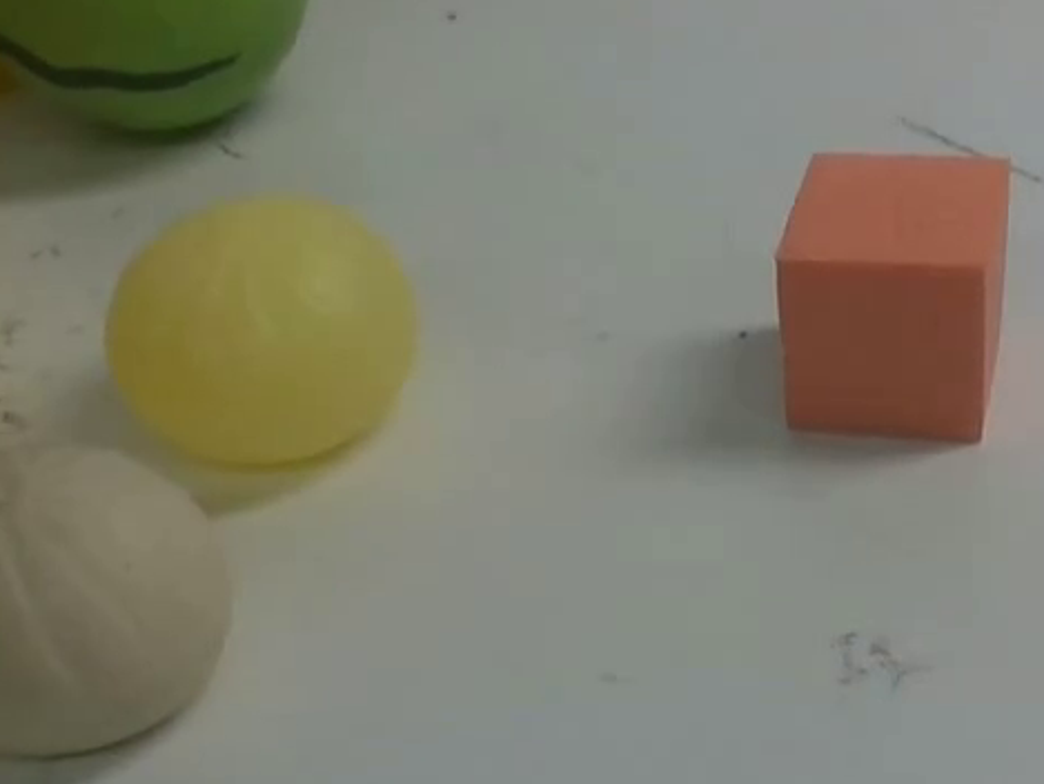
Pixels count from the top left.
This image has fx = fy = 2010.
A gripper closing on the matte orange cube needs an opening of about 3.6 centimeters.
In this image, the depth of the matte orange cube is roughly 32.8 centimeters.
